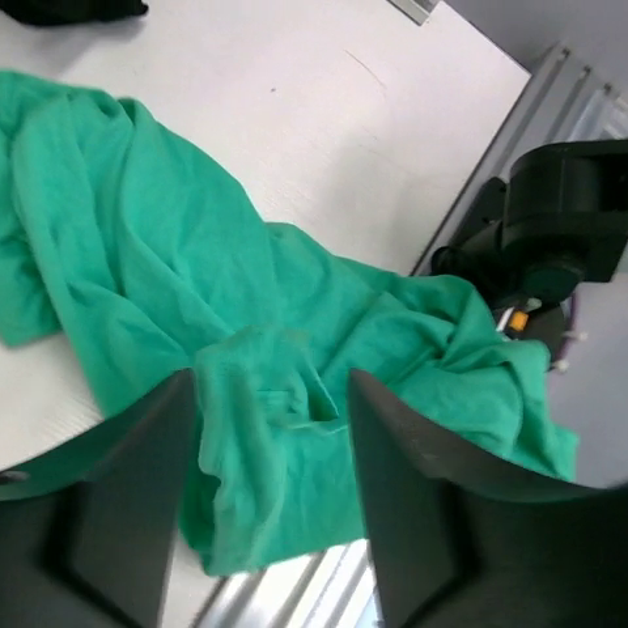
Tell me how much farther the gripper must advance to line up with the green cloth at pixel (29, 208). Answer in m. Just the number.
0.154

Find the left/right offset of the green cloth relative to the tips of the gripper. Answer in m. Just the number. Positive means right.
-0.140

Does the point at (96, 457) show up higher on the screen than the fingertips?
no

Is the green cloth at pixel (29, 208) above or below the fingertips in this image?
above

